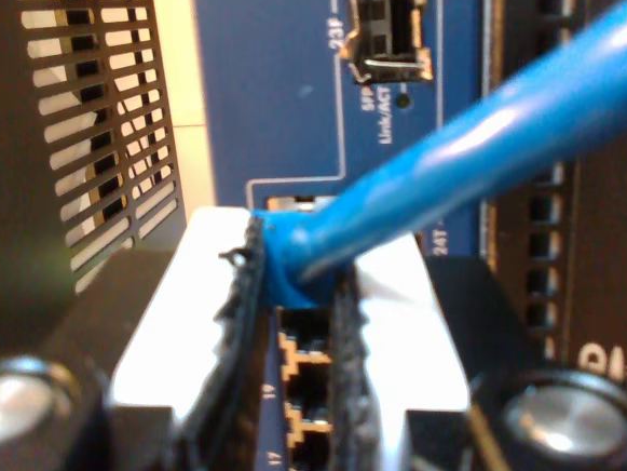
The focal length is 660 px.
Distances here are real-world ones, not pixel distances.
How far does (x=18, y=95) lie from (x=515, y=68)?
0.953 feet

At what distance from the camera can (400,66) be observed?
0.102 meters

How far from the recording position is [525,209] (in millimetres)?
94

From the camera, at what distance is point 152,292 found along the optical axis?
85 mm

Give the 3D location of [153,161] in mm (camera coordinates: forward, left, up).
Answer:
(486, 118, 55)

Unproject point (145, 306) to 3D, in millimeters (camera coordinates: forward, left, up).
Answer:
(82, 21, -9)

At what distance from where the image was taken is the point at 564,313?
98 mm

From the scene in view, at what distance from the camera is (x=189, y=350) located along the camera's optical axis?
7.4 centimetres

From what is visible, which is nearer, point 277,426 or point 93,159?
point 277,426

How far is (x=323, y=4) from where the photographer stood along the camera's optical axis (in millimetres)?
101

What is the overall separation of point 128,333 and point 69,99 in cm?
32.5

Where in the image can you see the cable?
(451, 149)

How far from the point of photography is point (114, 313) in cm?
8.0

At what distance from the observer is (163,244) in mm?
507

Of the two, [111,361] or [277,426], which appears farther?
[277,426]

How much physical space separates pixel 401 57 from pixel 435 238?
0.099ft

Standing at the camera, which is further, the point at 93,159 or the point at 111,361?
the point at 93,159

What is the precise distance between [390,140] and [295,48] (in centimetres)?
2.1
